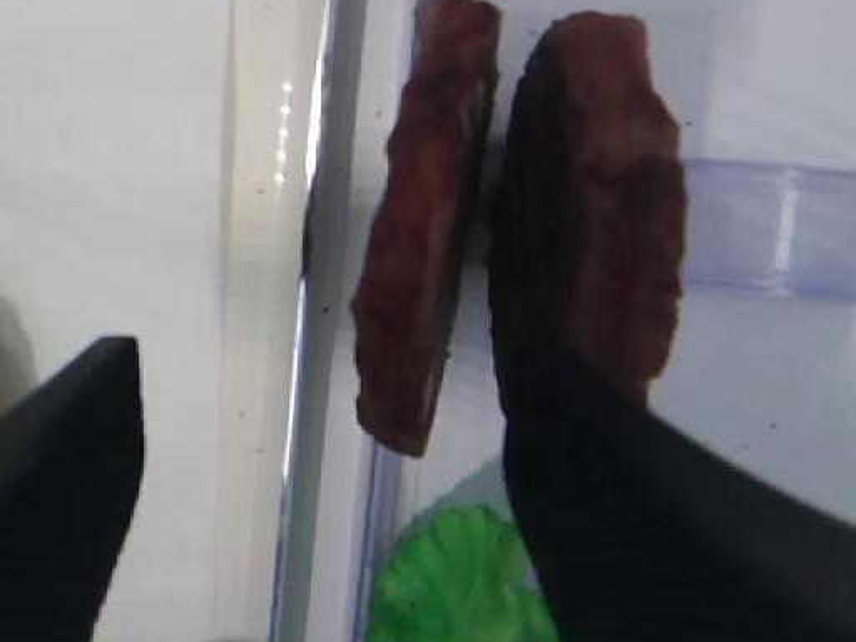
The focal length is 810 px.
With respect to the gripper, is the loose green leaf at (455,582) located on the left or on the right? right
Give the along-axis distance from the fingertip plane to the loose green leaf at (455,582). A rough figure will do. 6 centimetres
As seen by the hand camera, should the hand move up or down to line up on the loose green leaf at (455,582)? down
